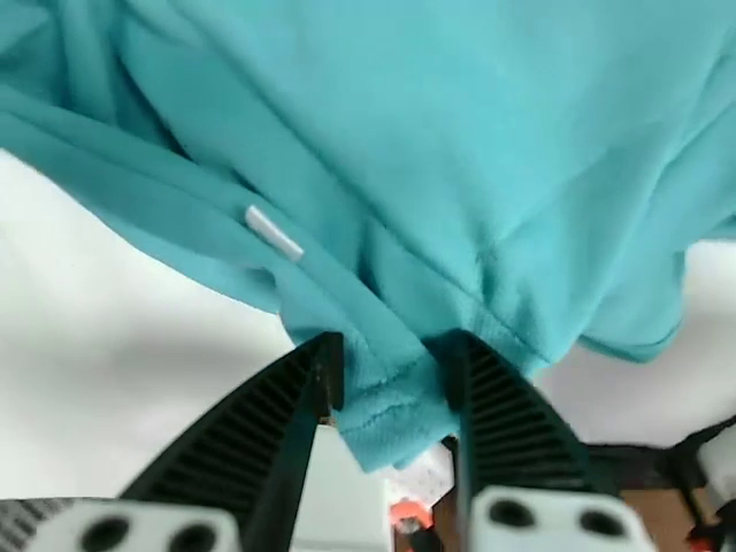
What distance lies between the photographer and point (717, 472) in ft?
0.796

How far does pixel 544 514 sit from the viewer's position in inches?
2.92

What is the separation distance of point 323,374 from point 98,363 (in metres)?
0.153

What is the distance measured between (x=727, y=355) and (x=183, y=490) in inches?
8.85

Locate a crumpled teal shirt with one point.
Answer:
[437, 138]

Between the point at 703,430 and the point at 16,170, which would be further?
the point at 703,430

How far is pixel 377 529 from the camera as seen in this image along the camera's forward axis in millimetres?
253

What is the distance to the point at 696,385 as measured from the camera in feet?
0.749

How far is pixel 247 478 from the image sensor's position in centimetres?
8.6

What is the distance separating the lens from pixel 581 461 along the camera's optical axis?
87 millimetres

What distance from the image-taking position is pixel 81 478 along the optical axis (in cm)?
28.7

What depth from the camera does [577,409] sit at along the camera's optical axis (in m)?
0.241

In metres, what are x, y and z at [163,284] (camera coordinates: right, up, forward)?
(-0.078, -0.003, 0.201)

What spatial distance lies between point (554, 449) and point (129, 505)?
0.225 ft

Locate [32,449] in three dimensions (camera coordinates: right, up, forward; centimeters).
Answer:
(-17.4, -8.9, 27.1)

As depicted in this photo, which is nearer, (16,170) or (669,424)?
(16,170)

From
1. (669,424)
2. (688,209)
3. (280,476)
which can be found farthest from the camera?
(669,424)

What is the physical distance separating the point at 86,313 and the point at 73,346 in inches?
0.92
